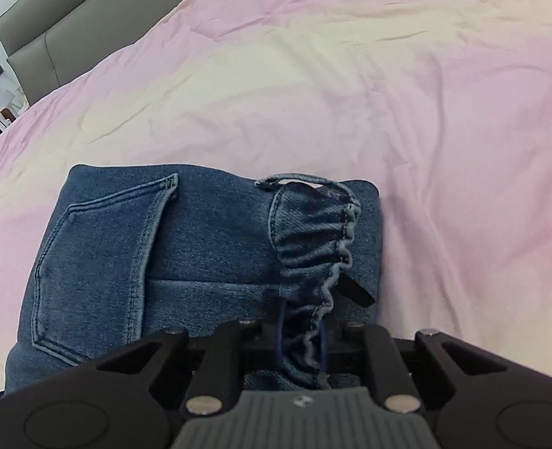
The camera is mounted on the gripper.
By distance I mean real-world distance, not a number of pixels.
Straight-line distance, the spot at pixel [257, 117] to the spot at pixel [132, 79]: 40.4 centimeters.
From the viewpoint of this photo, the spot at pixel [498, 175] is 20.4 centimeters away.
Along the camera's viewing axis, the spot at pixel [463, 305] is 17.5 centimeters out.
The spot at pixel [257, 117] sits 34.5 centimeters from the camera.
